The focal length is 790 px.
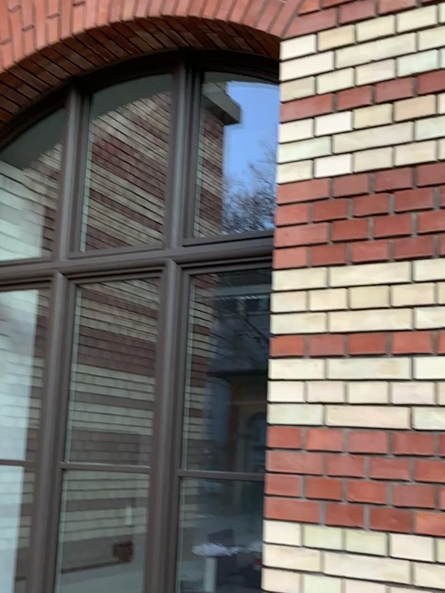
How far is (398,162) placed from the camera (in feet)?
7.82

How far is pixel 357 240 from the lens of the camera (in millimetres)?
2400

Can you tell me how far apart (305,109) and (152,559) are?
165 cm

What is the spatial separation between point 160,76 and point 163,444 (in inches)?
62.2

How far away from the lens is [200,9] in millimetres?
2870

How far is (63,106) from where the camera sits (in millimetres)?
3631

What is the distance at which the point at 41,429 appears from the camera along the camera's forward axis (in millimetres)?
3183

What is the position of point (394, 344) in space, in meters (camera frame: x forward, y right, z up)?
(2.28, 0.49, -0.14)

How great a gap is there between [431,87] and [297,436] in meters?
1.11

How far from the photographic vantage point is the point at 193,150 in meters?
3.10

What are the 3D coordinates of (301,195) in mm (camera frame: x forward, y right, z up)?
(2524, 249, 319)

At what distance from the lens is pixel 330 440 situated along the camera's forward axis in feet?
7.60

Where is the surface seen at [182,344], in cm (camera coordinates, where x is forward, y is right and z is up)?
(296, -15, -18)

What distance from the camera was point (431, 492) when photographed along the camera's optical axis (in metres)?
2.15

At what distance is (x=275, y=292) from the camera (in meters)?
2.51

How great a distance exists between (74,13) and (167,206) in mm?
889
